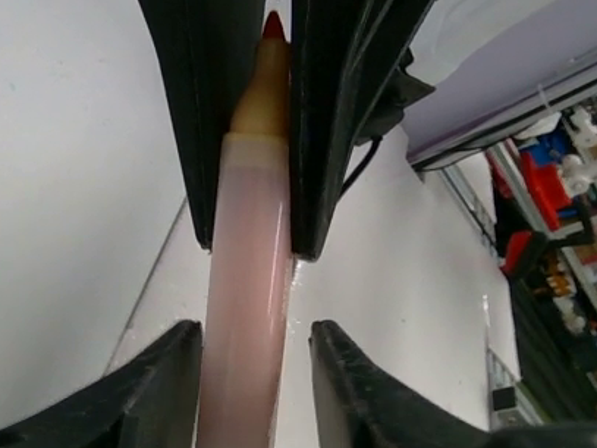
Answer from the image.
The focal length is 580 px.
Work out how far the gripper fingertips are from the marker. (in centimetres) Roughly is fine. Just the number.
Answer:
4
